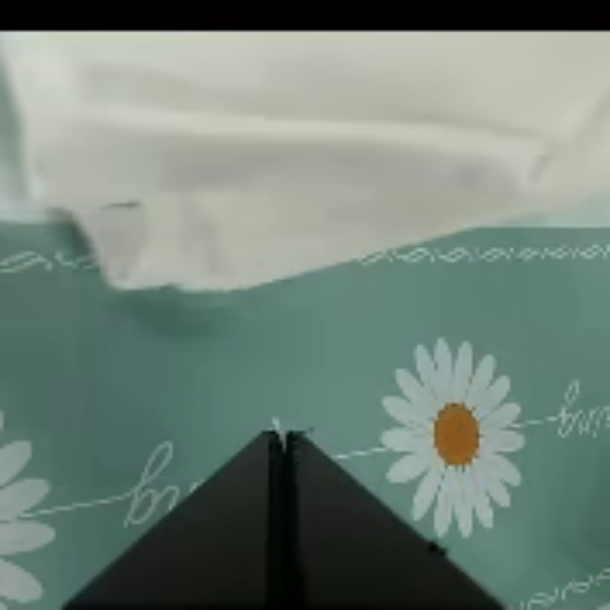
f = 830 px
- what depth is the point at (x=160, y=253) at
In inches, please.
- Its depth is about 16.6 inches.
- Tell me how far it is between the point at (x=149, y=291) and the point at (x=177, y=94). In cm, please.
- roughly 10.8 centimeters
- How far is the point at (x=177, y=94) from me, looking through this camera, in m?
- Estimated at 0.441 meters.
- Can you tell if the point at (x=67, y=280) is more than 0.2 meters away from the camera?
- yep
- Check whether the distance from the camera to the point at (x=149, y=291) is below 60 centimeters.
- yep
